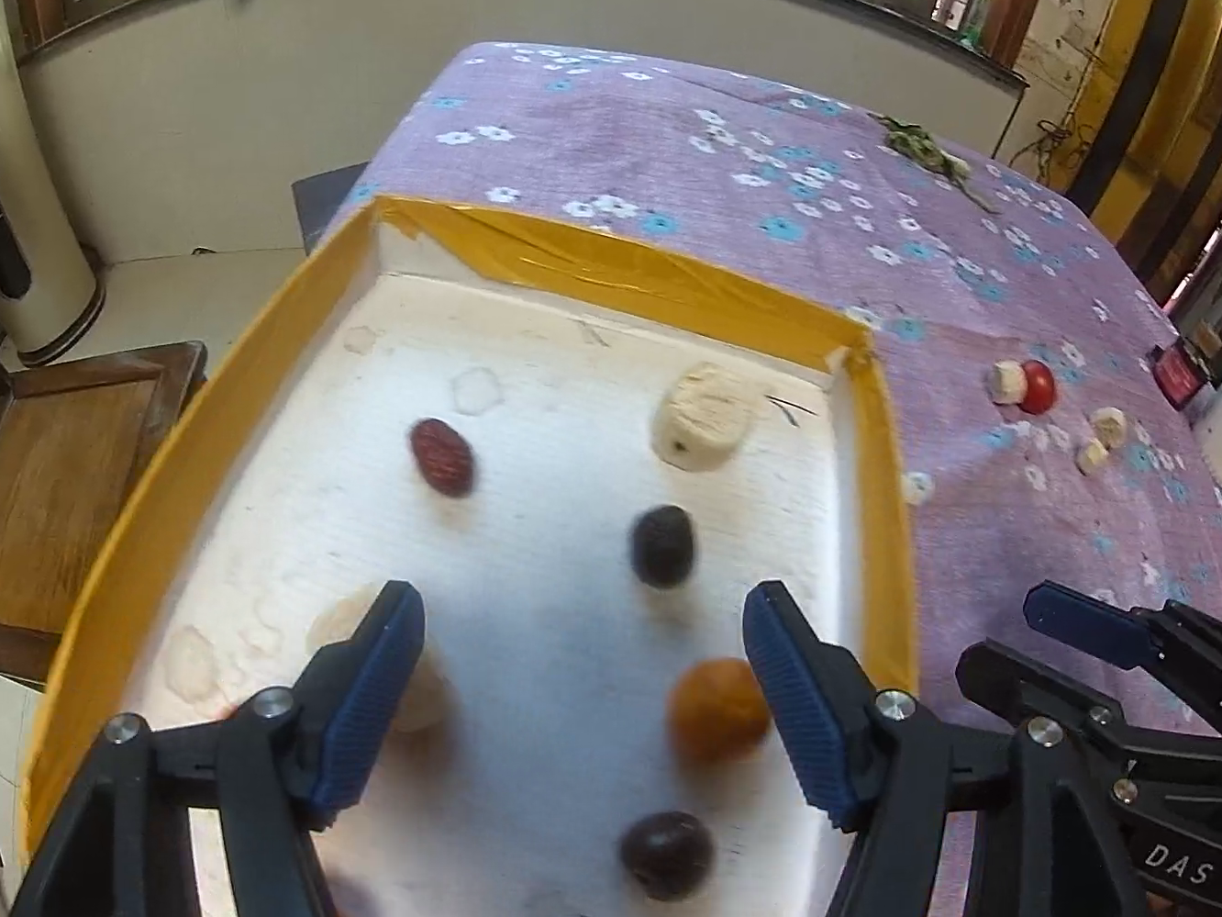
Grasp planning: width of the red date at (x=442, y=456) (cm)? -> 2 centimeters wide.
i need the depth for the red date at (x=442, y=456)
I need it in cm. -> It's roughly 18 centimeters from the lens.
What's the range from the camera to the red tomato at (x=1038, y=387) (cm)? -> Somewhere near 24 centimeters.
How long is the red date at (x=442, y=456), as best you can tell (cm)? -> close to 3 centimeters
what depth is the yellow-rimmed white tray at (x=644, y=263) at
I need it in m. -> Roughly 0.23 meters from the viewpoint.
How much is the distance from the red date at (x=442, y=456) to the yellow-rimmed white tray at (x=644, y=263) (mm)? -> Roughly 115 millimeters in a straight line.
